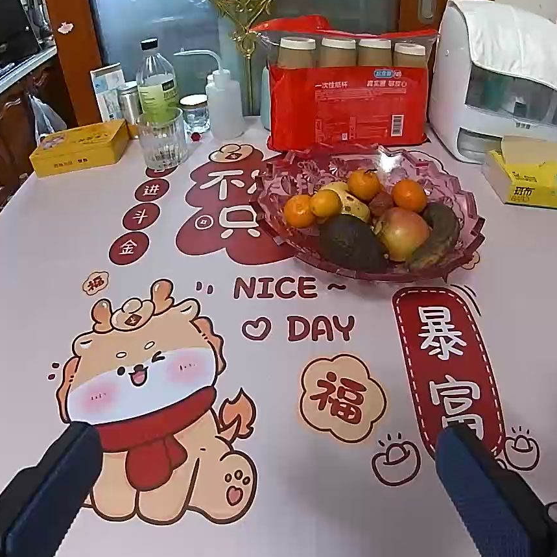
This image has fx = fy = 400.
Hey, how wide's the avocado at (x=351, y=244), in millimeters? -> About 68 millimeters across.
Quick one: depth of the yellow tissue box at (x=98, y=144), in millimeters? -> Roughly 624 millimeters.
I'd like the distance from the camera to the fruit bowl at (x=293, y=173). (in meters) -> It's roughly 0.503 meters from the lens.
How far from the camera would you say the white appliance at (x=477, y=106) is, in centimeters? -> Roughly 52.2 centimeters.
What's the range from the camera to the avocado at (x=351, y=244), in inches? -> That's 16.0 inches.
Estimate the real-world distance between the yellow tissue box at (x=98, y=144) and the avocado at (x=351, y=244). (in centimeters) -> Best guess: 49.9 centimeters.
